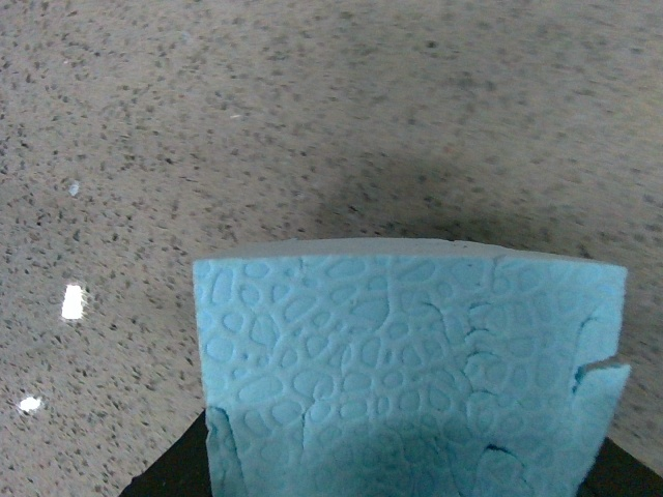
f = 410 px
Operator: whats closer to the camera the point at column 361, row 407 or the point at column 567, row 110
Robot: The point at column 361, row 407.
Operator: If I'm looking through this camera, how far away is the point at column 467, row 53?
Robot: About 13.2 centimetres.
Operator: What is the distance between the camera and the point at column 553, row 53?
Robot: About 12.9 centimetres.
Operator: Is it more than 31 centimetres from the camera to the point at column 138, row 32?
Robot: No.
